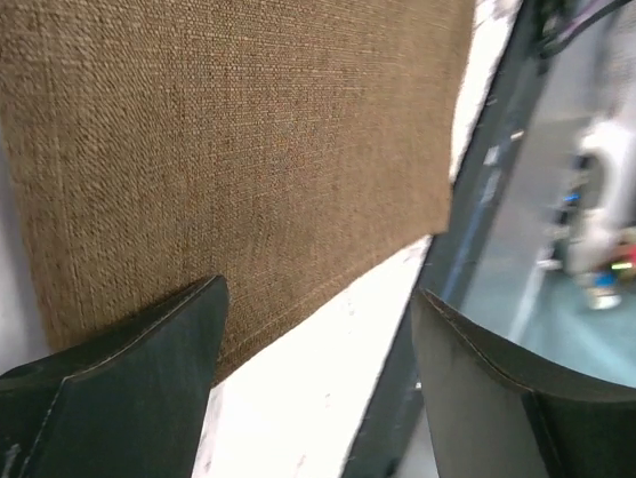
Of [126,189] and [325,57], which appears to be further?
[325,57]

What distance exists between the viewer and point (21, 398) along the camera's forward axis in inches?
2.39

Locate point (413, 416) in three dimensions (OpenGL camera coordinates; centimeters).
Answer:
(8.6, -15.9, -39.5)

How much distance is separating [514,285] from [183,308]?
594 millimetres

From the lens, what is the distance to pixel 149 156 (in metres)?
0.117

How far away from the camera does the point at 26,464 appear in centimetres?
6.1

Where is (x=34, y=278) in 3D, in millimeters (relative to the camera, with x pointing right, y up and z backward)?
(-66, -9, -104)

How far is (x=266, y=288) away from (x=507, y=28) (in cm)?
28.0

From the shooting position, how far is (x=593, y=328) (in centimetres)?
90.2

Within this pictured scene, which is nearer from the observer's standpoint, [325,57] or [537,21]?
[325,57]

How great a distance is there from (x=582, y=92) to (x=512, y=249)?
0.953 feet

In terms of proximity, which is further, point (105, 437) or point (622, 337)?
point (622, 337)

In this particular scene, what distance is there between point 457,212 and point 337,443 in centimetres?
18.9

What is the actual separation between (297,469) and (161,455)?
16.2cm

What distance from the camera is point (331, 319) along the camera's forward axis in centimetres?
23.0

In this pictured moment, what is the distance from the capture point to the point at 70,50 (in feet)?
0.316

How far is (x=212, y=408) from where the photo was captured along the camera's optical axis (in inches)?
6.80

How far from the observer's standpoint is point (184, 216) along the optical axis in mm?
131

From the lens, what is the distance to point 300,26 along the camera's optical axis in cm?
14.9

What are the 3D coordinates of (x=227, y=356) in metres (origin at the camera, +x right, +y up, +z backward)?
(-0.032, -0.042, -0.160)

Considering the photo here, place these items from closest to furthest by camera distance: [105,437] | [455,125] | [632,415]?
[632,415] < [105,437] < [455,125]

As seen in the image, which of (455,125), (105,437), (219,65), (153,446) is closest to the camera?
(105,437)

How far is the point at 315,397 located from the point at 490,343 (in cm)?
16.4
